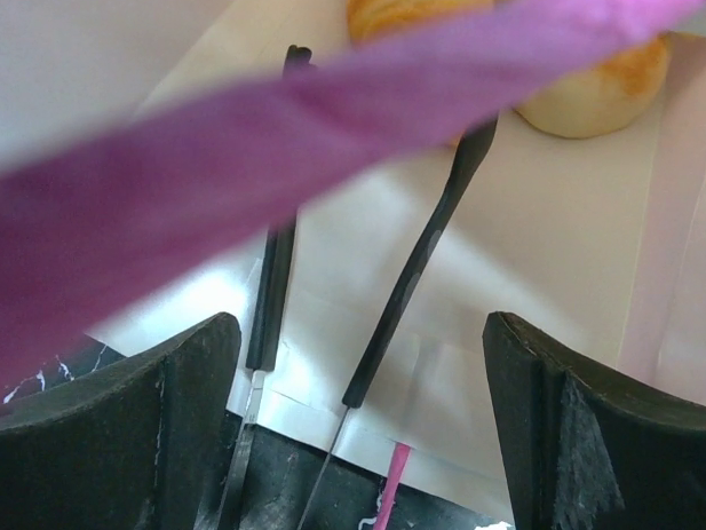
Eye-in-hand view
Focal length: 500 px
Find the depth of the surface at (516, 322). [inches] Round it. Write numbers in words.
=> Five inches
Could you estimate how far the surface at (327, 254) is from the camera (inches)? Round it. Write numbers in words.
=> Nine inches
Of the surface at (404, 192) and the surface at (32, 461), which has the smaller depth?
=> The surface at (32, 461)
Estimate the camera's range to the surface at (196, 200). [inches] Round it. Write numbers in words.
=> Nine inches
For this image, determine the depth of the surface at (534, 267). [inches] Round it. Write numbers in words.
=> Eight inches
